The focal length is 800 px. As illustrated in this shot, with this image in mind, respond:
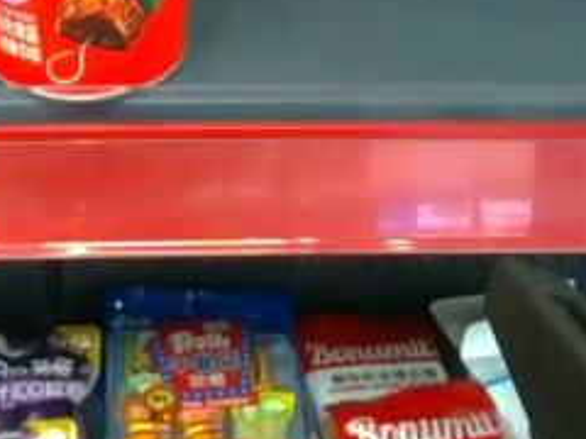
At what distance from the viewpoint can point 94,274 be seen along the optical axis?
0.661 metres

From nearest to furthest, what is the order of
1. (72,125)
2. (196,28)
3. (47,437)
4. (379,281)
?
1. (72,125)
2. (196,28)
3. (47,437)
4. (379,281)

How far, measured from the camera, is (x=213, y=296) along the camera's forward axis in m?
0.675

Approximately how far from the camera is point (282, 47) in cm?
26.2

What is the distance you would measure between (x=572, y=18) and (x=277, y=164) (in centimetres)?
12.5

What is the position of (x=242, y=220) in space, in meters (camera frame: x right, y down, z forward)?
(-0.016, 0.001, 0.240)

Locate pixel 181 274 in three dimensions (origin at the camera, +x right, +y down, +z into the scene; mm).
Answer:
(-96, 47, 682)

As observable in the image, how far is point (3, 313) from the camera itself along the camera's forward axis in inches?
25.76

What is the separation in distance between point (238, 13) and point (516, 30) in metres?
0.090

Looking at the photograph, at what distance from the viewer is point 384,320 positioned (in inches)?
28.66

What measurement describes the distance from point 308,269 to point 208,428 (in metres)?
0.179

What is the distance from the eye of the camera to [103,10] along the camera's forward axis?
216 mm

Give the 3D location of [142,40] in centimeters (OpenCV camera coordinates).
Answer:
(-4.3, -5.0, 22.7)

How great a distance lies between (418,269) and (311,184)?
1.636ft

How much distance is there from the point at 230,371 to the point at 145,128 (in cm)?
41.7

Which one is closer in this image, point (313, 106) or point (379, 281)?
point (313, 106)

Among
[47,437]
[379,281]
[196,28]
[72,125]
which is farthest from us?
[379,281]

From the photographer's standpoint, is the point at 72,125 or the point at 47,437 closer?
the point at 72,125

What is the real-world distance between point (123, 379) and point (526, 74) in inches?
16.52

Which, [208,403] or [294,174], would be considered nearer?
[294,174]

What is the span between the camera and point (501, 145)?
0.253 meters

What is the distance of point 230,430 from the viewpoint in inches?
23.06

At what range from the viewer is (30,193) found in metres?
0.224
